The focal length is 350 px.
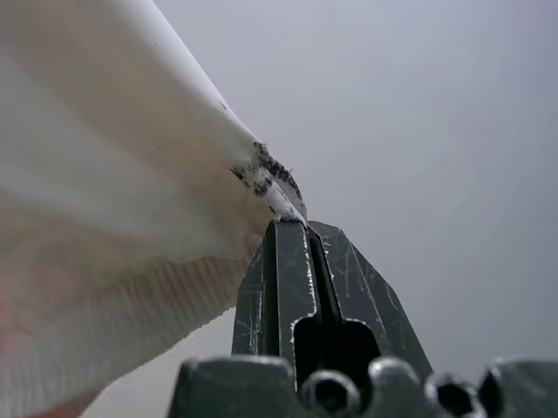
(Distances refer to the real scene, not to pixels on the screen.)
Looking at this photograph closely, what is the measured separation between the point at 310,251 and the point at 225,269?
0.040 m

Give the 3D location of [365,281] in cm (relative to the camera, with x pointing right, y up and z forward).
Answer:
(1.8, -1.5, 6.8)

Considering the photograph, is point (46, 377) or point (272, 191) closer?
point (272, 191)

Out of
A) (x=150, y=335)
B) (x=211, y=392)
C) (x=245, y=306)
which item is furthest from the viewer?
(x=150, y=335)

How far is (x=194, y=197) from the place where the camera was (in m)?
0.099

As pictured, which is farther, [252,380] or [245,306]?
[245,306]

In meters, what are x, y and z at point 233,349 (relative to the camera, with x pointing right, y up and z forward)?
(-0.008, -0.025, 0.061)

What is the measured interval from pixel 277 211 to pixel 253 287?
0.068 ft

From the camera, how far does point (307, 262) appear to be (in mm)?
70

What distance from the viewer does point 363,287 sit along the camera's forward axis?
0.066m

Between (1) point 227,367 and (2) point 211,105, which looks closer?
(1) point 227,367

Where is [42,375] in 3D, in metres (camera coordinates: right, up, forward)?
(-0.083, -0.060, 0.121)

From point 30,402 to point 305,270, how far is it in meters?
0.121

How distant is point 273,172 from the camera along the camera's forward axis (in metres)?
0.082

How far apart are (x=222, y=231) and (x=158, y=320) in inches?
1.65

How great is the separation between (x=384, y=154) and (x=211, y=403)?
51.0 cm

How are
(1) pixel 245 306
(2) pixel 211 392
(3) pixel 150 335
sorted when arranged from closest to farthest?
(2) pixel 211 392, (1) pixel 245 306, (3) pixel 150 335

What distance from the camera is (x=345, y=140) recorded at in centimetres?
50.4

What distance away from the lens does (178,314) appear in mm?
114

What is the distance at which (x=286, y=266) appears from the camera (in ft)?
0.226

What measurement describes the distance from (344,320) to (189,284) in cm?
6.5

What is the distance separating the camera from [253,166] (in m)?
0.081

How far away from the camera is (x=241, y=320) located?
0.213 feet
